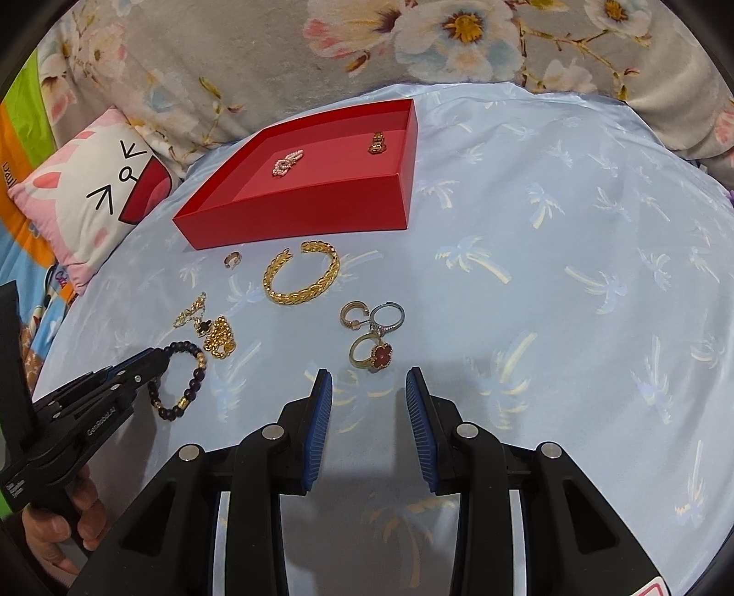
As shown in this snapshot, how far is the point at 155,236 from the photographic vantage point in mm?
356

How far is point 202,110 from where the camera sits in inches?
16.23

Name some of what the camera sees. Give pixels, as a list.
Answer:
- red-clover ring (373, 354)

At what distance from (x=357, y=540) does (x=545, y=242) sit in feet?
0.725

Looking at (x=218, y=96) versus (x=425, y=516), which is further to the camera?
(x=218, y=96)

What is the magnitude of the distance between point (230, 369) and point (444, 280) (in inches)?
6.00

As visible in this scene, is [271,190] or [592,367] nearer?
[592,367]

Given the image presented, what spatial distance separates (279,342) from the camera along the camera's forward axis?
0.576ft

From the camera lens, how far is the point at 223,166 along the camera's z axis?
0.305 m

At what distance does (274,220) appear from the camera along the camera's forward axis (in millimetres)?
227

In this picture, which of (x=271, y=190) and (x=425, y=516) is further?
(x=271, y=190)

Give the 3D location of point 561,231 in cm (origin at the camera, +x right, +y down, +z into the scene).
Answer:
(15.2, -6.0, 18.0)

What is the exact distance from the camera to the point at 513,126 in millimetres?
283

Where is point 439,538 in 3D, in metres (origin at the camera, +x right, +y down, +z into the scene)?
(0.031, 0.101, 0.091)

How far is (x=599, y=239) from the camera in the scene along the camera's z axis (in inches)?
6.58

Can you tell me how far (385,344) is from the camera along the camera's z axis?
0.491 ft

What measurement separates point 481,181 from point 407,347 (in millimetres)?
184

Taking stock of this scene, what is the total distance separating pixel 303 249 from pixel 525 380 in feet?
0.609
